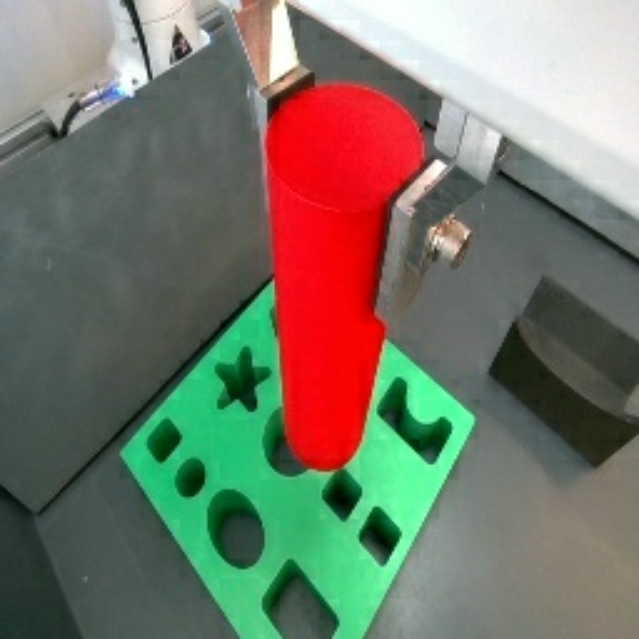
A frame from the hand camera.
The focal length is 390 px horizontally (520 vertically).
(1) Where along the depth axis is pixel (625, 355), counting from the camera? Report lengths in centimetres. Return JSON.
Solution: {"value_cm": 40.4}
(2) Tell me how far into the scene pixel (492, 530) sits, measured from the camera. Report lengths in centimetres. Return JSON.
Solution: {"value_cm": 35.7}
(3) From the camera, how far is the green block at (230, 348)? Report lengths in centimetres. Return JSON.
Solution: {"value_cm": 39.4}
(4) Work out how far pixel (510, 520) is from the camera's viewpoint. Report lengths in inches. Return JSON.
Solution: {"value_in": 14.2}
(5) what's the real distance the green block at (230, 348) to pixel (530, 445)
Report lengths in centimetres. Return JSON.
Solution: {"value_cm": 31.0}
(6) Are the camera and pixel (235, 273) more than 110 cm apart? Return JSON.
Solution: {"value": false}
